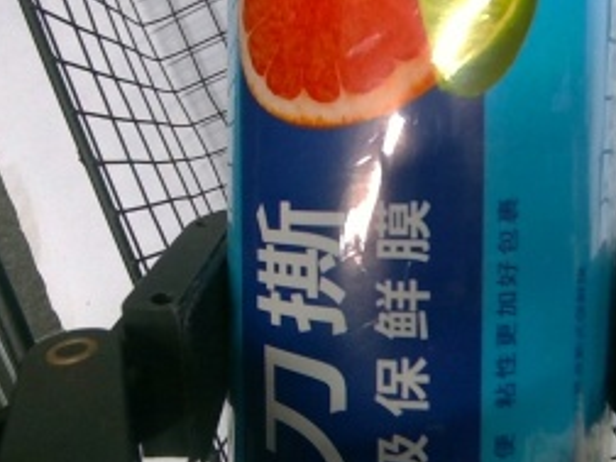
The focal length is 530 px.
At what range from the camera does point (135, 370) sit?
0.07 metres

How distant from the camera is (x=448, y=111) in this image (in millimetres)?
51

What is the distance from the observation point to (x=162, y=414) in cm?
7.3

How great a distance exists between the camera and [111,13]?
195 millimetres

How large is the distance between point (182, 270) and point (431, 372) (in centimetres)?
3.9

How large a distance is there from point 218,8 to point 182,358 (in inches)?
6.19

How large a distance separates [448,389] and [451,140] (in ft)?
0.09

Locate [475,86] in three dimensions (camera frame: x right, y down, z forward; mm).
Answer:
(16, -14, 50)

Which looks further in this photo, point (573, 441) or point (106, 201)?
point (106, 201)

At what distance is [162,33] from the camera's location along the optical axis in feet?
0.65

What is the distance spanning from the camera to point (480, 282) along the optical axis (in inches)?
2.09

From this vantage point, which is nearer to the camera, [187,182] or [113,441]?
[113,441]

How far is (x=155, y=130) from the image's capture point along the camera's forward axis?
0.20m

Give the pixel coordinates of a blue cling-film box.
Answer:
[419, 223]

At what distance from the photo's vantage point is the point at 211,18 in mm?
193

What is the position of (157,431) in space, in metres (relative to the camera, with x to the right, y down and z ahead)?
(-0.020, 0.027, 0.074)

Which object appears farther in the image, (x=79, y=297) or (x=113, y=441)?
(x=79, y=297)

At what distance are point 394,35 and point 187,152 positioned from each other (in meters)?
0.16
